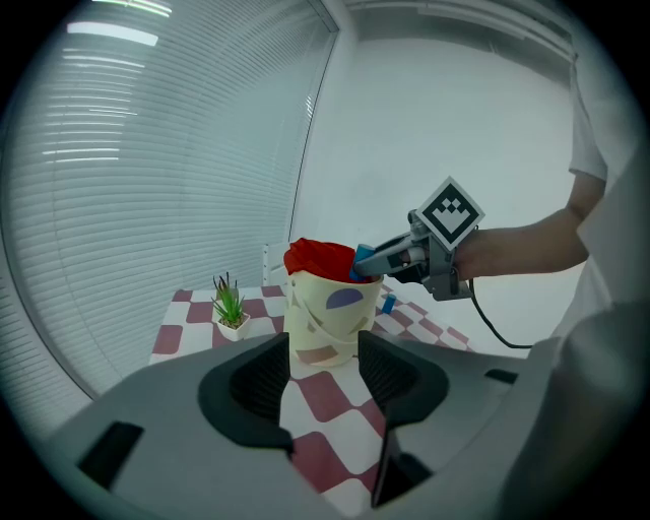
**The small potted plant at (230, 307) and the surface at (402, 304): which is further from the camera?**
That would be the surface at (402, 304).

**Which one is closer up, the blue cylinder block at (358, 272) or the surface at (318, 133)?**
The nearer one is the blue cylinder block at (358, 272).

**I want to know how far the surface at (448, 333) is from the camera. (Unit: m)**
Somewhere near 0.407 m.

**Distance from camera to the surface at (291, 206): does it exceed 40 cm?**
yes

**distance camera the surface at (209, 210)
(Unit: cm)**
Around 44.2 cm.

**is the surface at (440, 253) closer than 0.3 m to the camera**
yes

